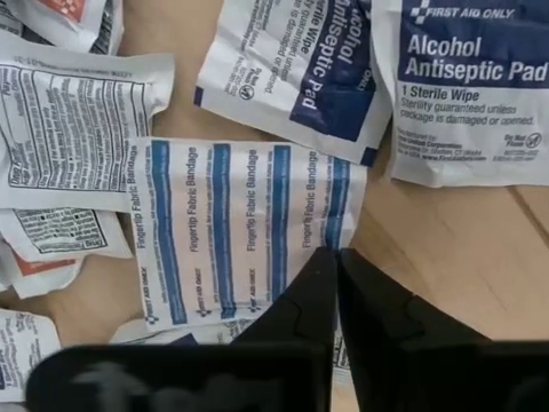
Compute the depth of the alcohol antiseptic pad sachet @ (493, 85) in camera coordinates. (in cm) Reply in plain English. About 7.6 cm from the camera.
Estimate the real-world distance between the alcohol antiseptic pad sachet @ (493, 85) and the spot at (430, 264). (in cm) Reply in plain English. Straight line: 4.9 cm.
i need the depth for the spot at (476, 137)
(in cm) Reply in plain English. The camera is 8.1 cm from the spot at (476, 137).
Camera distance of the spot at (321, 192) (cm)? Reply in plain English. Maybe 9.6 cm.
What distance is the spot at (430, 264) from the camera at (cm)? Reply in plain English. 10.0 cm from the camera.
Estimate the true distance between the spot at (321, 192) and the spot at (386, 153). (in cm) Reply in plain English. About 1.9 cm apart.
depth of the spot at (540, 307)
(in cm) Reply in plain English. Somewhere near 9.6 cm.
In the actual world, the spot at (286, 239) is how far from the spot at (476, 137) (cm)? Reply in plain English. They're about 5.5 cm apart.
